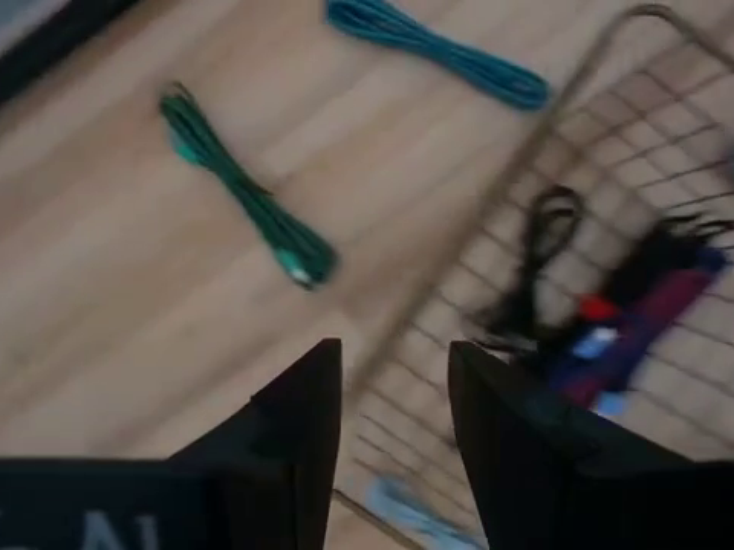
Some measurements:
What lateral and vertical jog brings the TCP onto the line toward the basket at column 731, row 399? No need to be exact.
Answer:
271 millimeters to the right and 155 millimeters down in the end effector's frame.
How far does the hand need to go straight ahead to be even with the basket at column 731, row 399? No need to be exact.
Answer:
Approx. 220 millimeters.
